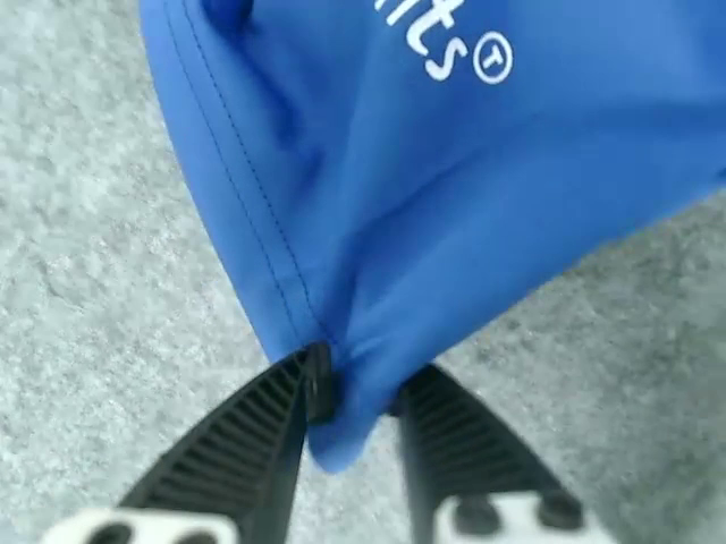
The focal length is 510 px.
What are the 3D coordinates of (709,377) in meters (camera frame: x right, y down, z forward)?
(0.119, 0.036, 0.175)

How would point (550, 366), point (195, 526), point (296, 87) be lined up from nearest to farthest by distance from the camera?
point (195, 526)
point (296, 87)
point (550, 366)

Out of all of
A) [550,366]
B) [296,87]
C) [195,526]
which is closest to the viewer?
[195,526]

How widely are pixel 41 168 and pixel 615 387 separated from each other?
0.218 metres

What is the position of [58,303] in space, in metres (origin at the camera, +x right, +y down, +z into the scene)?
(-0.116, 0.011, 0.197)

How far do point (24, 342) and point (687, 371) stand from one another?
0.247m

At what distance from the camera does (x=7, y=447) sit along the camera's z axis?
0.715ft

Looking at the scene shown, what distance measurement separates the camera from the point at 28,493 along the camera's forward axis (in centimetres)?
22.3

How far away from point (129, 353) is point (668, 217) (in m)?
0.191

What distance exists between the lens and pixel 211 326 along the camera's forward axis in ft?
0.632

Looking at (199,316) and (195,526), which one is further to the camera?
(199,316)

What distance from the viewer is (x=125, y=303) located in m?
0.194

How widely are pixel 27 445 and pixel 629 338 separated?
0.791 ft

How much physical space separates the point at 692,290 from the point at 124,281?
0.199 m

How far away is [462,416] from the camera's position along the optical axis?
0.332 ft

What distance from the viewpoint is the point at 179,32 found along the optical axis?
0.151m

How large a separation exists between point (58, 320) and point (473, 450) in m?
0.175

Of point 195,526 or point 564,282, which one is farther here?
point 564,282

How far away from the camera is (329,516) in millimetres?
208

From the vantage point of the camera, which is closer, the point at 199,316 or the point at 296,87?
the point at 296,87

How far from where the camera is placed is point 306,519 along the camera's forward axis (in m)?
0.210

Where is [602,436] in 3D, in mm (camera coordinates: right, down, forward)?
(87, 59, 185)

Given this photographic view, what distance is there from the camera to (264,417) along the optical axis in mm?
101
